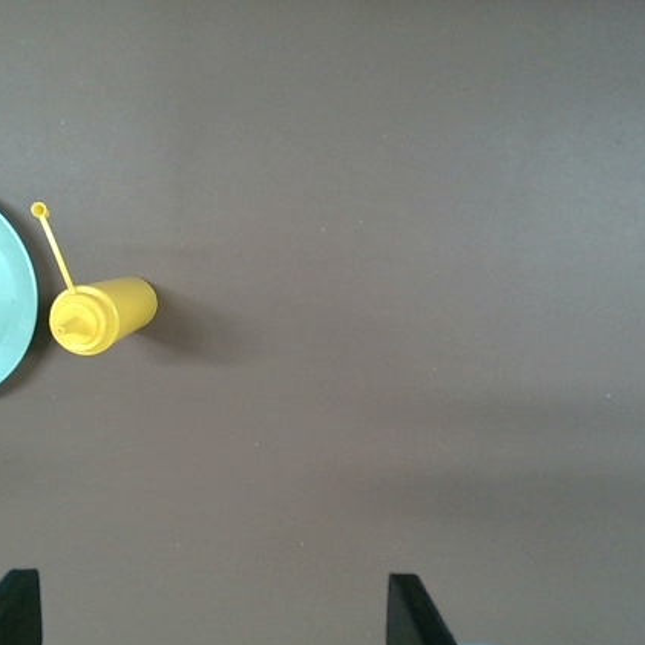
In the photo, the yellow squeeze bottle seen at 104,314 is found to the left of the gripper.
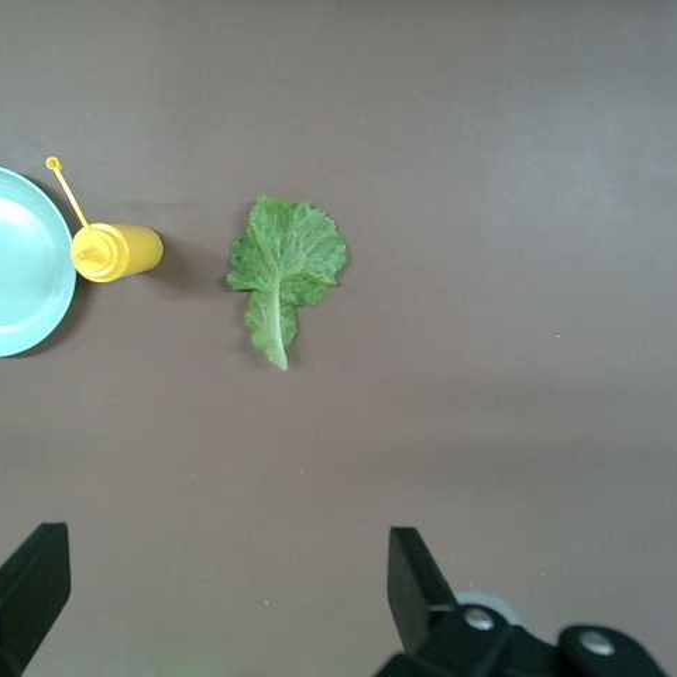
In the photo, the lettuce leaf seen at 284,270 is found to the right of the gripper.
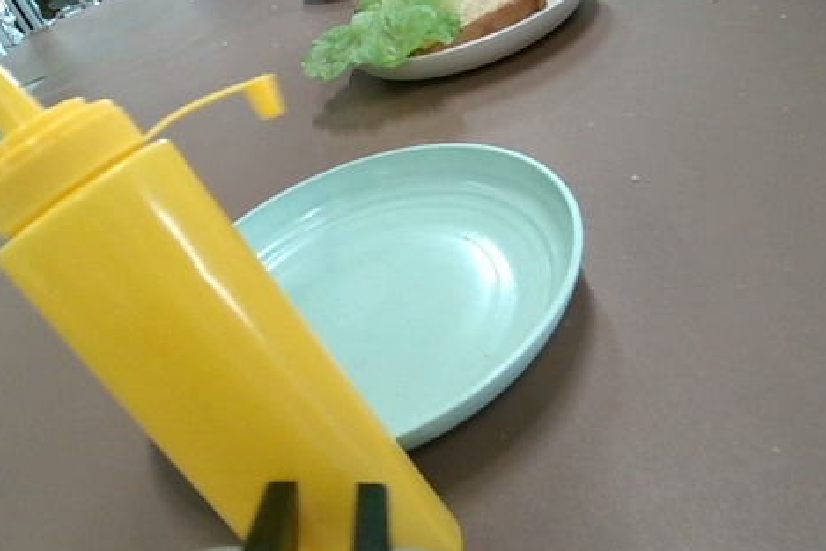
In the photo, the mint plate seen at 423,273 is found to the right of the gripper.
